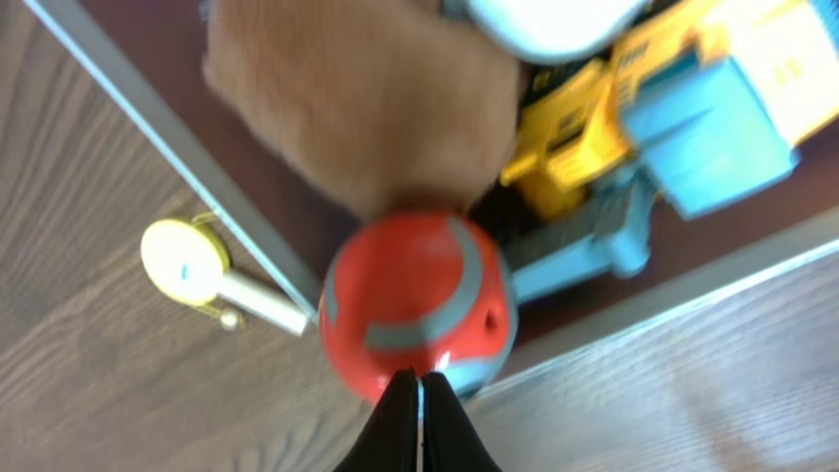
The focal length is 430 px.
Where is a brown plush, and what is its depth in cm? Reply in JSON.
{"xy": [369, 85], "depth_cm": 11.3}
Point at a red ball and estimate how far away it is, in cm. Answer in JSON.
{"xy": [417, 302], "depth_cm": 11.3}
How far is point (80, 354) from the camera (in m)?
0.299
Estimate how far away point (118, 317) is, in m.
0.279
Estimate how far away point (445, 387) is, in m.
0.082
